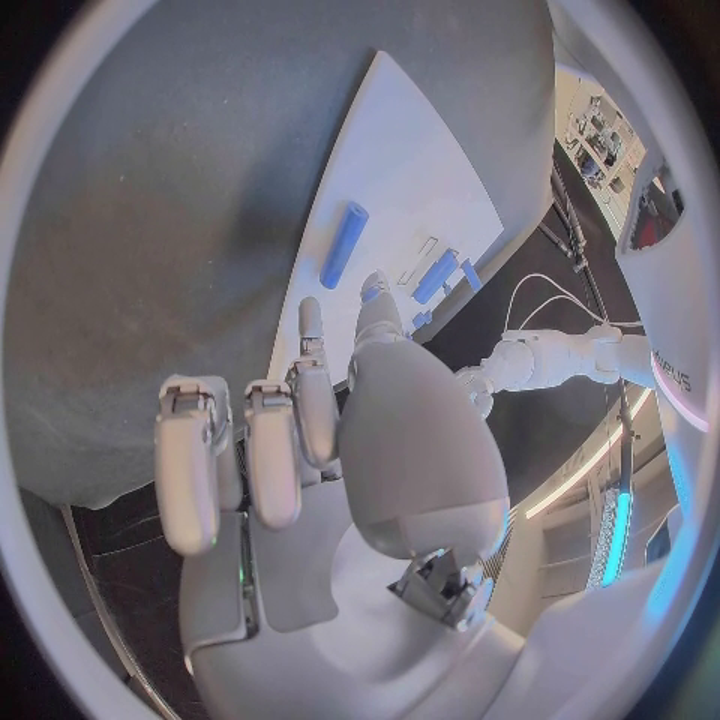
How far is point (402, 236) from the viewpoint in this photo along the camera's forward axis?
0.543 feet

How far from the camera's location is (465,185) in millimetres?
149

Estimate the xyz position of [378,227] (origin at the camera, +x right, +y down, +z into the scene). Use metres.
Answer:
(0.020, -0.081, 0.141)

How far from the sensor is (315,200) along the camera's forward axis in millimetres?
99

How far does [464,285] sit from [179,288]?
0.567 meters

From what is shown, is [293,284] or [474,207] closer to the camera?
[293,284]

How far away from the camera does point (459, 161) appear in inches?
4.74

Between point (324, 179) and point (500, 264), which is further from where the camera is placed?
point (500, 264)

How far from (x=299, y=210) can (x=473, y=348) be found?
2.896ft

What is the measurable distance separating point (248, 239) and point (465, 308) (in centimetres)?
87.9

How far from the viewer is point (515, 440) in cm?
82.6

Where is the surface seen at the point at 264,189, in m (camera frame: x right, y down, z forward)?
(-0.043, -0.067, 0.081)

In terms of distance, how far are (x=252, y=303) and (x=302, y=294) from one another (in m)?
0.039

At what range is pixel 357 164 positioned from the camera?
9.1 cm

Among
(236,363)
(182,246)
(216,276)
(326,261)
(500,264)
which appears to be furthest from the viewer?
(500,264)

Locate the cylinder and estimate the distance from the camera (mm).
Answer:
(341, 245), 117 mm

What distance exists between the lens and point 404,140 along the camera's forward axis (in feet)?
0.293

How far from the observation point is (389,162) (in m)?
0.099
